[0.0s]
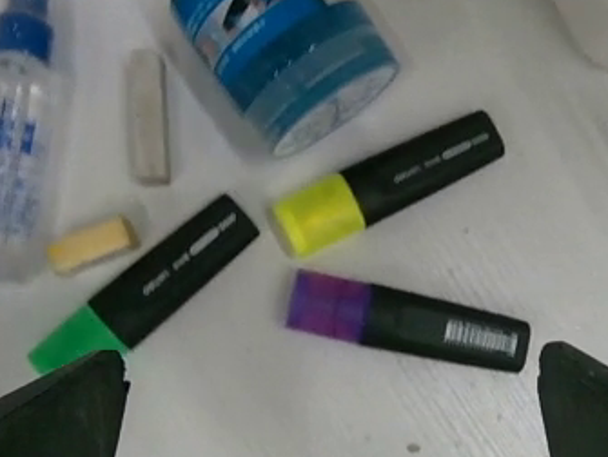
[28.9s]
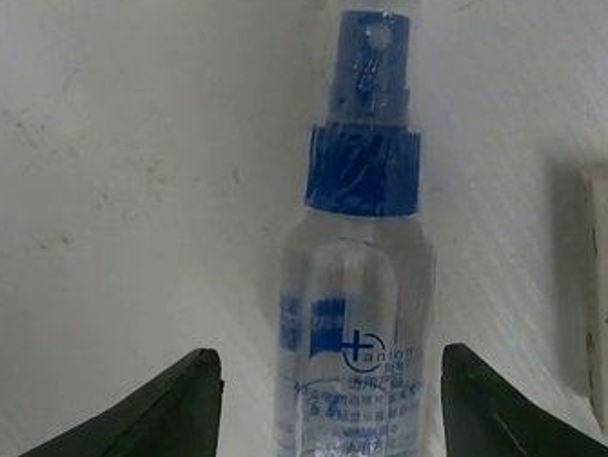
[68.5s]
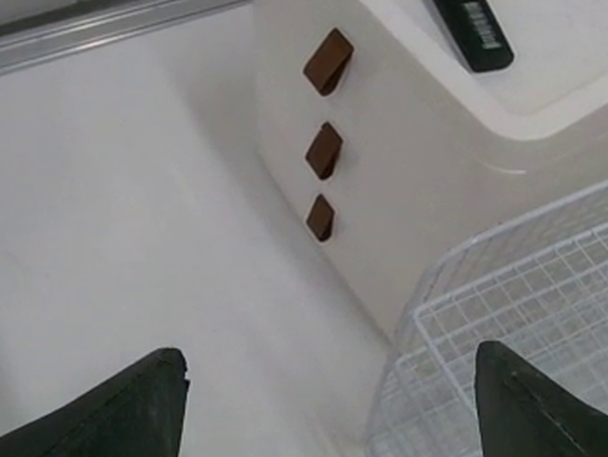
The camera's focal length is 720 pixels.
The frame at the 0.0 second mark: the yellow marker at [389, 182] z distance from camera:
30.4 cm
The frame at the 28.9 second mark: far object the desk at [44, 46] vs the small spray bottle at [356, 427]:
the desk
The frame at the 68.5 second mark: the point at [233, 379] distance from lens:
52.4 cm
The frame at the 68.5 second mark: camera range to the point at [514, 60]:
37.1 cm
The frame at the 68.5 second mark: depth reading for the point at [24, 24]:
81.0 cm
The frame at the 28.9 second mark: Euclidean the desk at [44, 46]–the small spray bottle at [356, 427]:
11.1 cm
